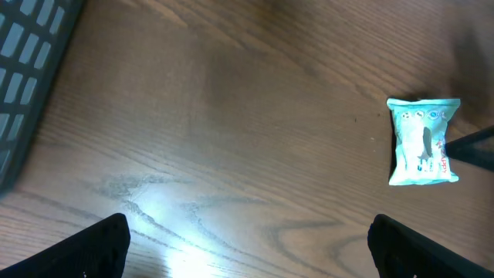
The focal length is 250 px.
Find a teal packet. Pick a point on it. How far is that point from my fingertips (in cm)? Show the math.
Where the fingertips would meet: pixel (246, 228), depth: about 9.5 cm
Teal packet: pixel (422, 116), depth: about 35.7 cm
Ahead = object depth - fingertip depth = 35.7 - 9.5 = 26.2 cm
Right of the fingertips: about 25.1 cm
Down from the fingertips: about -6.7 cm
Straight-line distance = sqrt(ahead^2 + right^2 + down^2) = sqrt(26.2^2 + 25.1^2 + (-6.7)^2) = 36.9 cm
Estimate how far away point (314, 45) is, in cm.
34.2
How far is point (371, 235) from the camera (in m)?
0.09
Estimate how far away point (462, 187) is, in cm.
39.4
